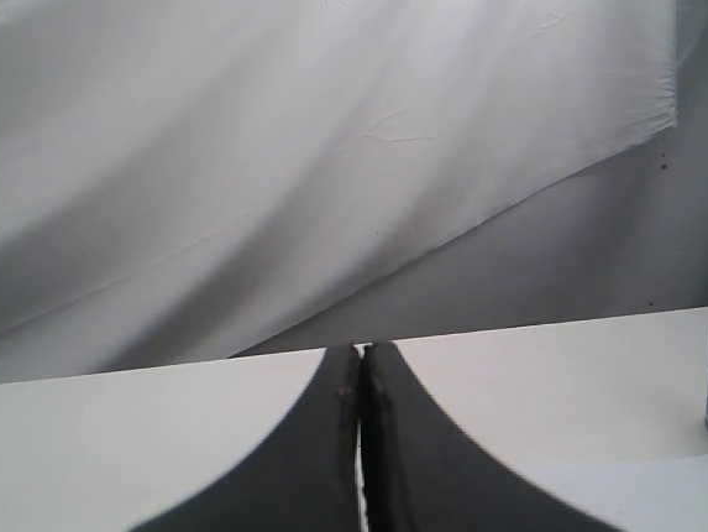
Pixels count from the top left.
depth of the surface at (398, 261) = 98 cm
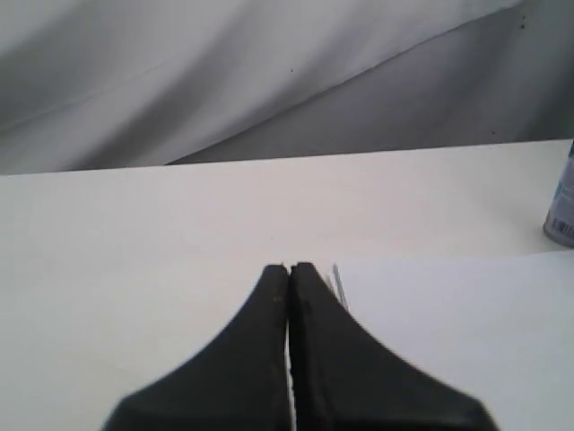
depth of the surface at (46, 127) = 81 cm
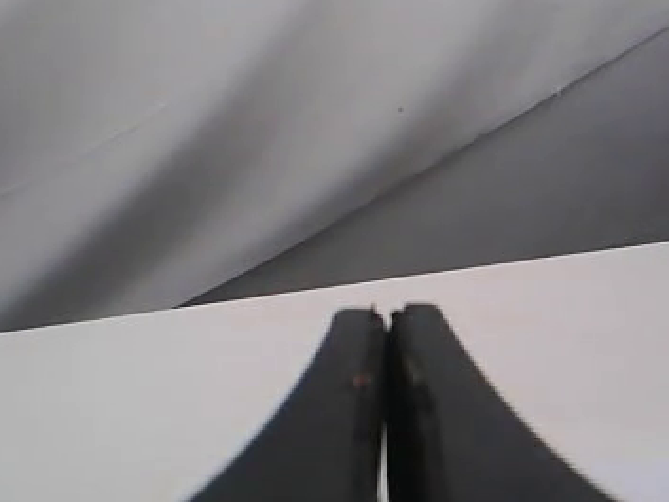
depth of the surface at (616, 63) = 98 cm
